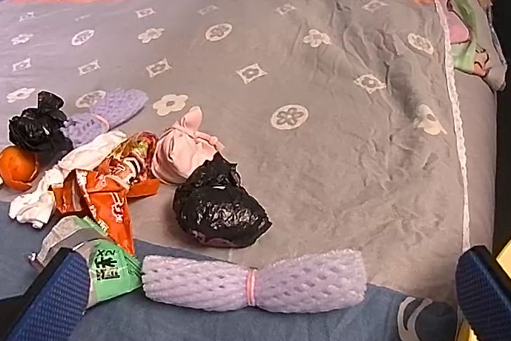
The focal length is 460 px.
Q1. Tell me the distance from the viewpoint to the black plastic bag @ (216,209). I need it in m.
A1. It's roughly 0.338 meters from the lens.

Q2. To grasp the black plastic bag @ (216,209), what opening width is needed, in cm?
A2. I'd estimate 5.7 centimeters.

